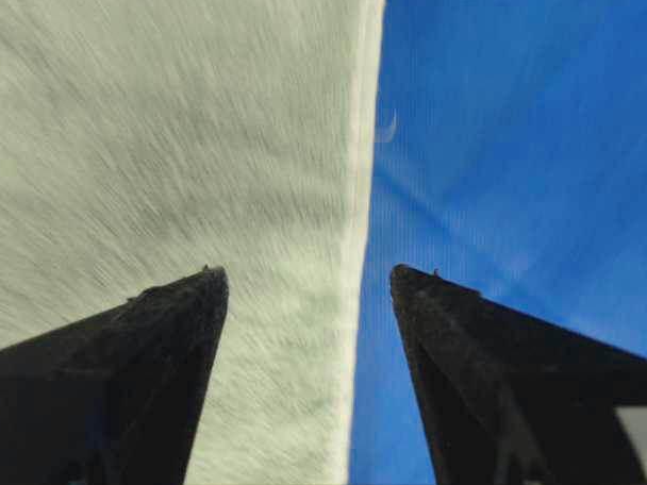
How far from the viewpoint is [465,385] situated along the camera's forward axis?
0.344ft

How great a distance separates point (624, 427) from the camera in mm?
78

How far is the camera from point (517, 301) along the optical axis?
0.274 meters

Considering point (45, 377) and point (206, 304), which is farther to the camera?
point (206, 304)

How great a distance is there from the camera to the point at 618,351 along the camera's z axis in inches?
3.72

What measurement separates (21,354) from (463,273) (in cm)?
19.9

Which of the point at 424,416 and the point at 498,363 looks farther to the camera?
the point at 424,416

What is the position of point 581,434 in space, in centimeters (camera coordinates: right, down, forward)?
(2.9, 2.2, 7.8)

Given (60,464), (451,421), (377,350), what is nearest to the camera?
(60,464)

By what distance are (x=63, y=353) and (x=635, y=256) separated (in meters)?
0.249

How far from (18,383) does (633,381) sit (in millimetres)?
75

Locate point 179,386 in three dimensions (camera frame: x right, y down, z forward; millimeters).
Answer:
(-27, 27, 127)

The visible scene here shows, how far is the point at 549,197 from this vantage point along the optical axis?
273mm

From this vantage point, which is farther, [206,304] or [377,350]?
[377,350]

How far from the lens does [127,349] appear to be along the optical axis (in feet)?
0.317

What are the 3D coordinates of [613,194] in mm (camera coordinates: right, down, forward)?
(116, -19, 278)

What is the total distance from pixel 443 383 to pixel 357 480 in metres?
0.155

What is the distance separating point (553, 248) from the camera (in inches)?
10.82

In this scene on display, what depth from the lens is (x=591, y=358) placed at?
91 millimetres

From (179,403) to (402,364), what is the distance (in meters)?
0.153

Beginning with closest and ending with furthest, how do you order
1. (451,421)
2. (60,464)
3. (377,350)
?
1. (60,464)
2. (451,421)
3. (377,350)

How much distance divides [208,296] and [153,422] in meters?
0.026

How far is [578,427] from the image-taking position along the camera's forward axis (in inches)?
3.07
